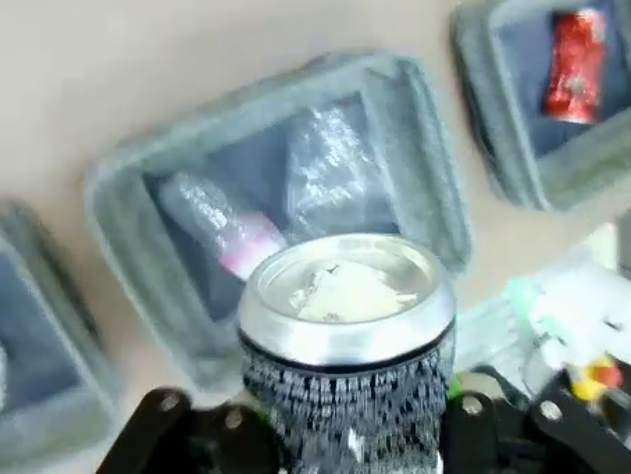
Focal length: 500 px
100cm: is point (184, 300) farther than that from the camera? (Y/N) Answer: N.
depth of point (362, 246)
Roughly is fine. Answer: Around 13cm.
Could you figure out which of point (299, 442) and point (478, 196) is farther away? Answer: Point (478, 196).
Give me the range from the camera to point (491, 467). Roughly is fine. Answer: Around 9cm.
